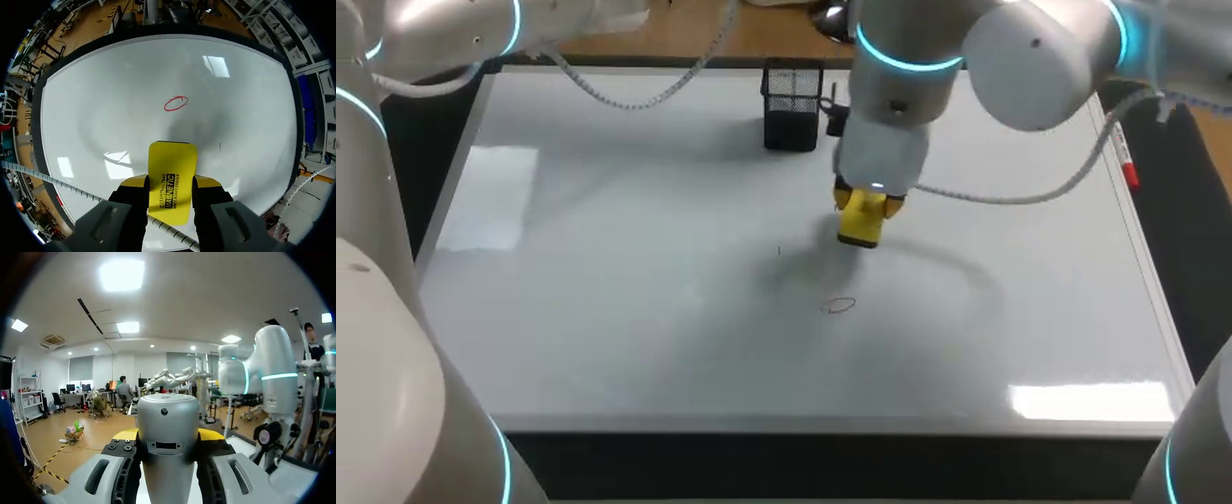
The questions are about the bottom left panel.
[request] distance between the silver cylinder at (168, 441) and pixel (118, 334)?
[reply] Approx. 12.1 ft.
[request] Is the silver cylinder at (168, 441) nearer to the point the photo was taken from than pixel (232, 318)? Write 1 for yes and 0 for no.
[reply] 1
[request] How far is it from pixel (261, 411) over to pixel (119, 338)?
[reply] Approx. 17.5 ft.
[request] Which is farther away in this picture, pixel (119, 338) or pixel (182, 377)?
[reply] Pixel (119, 338).
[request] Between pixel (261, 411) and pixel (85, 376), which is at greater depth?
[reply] Pixel (85, 376).
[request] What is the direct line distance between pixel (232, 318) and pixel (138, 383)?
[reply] Approx. 13.3 ft.
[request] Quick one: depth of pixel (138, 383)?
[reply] Approx. 14.6 ft.
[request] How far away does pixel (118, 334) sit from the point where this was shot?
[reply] Approx. 9.8 ft.
